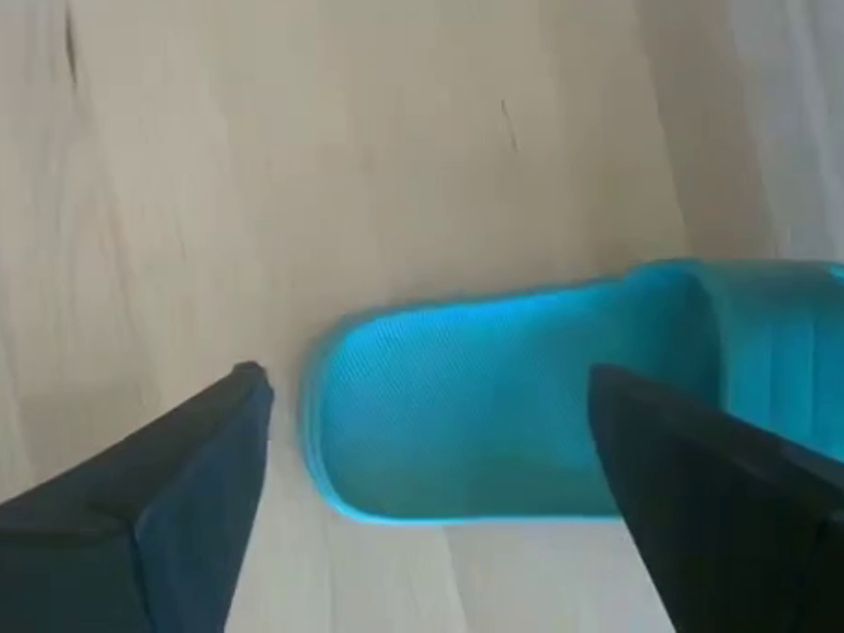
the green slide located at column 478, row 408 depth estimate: 0.24 m
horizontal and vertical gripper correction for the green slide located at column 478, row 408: right 0.03 m, down 0.07 m
